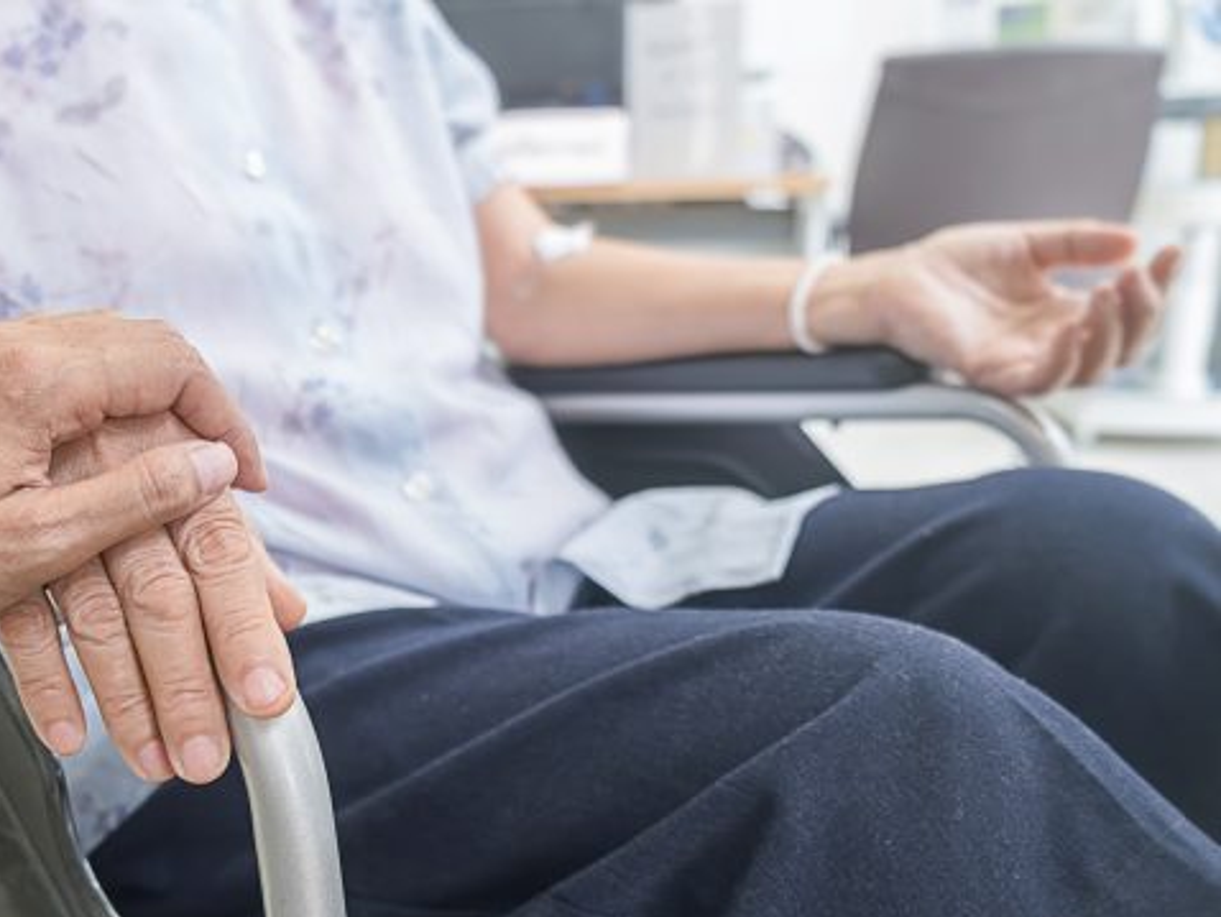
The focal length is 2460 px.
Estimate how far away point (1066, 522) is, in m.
1.247
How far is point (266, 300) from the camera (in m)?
1.231
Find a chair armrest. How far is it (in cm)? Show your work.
Pixel: (782, 394)
Endpoints: (512, 379), (1053, 420)
Apparent size = sqrt((1053 - 512)^2 + (420 - 379)^2) = 543 px
Physical size: about 31.0 cm
Distance from the camera = focal length * physical size / apparent size = 2460 * 31.0 / 543 = 140.4 cm
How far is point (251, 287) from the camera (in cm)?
122.3
